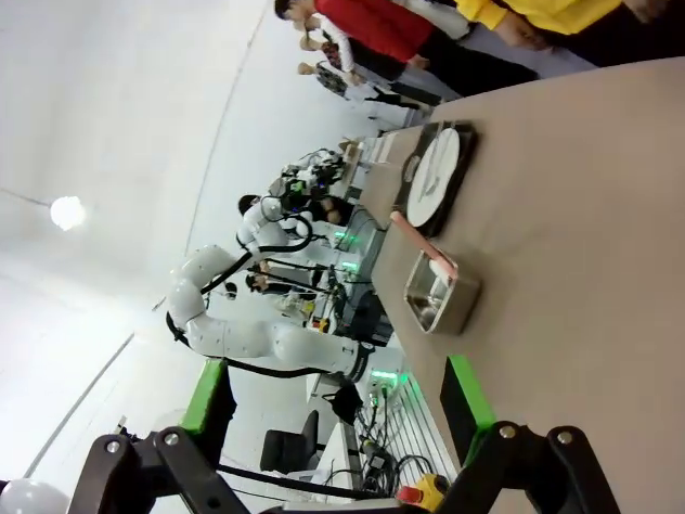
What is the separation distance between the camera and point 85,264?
426.2 centimetres

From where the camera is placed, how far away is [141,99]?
151.19 inches

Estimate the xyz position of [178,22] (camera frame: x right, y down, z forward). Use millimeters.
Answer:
(-1844, -2646, 3595)

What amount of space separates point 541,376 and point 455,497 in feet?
1.300

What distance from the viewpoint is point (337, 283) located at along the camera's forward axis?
245.8 centimetres

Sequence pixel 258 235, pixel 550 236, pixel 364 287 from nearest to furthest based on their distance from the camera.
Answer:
pixel 550 236 < pixel 258 235 < pixel 364 287

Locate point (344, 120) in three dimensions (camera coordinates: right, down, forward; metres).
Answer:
(0.018, -1.549, 4.292)

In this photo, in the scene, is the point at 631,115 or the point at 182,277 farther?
the point at 182,277

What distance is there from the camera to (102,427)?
2.438 m

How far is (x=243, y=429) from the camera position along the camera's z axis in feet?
10.840

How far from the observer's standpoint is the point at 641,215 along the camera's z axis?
1.049 feet

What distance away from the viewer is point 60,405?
240.8cm

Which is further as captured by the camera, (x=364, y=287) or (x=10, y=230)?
(x=10, y=230)

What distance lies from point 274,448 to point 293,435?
0.750 feet

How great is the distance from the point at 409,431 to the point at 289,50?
4.114m

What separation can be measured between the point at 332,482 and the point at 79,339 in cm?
318.3

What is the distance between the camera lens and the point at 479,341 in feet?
1.836
